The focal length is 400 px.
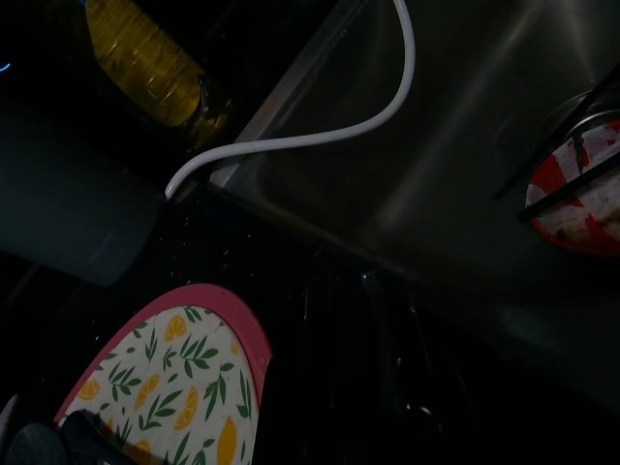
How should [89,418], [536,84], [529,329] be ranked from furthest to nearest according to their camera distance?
[536,84]
[89,418]
[529,329]

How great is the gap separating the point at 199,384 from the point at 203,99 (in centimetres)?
28.8

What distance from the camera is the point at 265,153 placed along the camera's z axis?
35.6 cm

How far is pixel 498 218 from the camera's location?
0.376 metres

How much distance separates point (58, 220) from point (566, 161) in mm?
404

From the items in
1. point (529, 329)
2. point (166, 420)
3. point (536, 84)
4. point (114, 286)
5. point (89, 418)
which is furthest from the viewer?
point (536, 84)

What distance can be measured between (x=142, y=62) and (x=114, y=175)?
0.113 meters

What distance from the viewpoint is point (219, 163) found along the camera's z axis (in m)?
0.364

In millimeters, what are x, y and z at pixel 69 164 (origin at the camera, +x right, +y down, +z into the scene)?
(-185, -49, 287)

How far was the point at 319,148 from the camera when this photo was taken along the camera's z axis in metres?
0.380

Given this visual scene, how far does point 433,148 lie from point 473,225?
11.1cm

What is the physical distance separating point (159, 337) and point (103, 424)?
5.6 centimetres

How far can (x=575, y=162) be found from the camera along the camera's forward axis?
308 millimetres

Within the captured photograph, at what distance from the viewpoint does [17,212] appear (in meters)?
0.276

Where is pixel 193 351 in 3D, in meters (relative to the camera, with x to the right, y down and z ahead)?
(-0.060, 0.060, 0.189)

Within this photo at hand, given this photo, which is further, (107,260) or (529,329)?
(107,260)

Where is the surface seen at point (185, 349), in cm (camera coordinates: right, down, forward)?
(-6.5, 6.1, 19.5)

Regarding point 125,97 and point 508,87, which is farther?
point 508,87

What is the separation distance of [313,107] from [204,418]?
0.961 ft

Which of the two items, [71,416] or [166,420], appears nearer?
[166,420]

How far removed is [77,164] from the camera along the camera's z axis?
11.50 inches

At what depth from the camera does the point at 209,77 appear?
378 mm

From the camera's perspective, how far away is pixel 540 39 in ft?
1.503
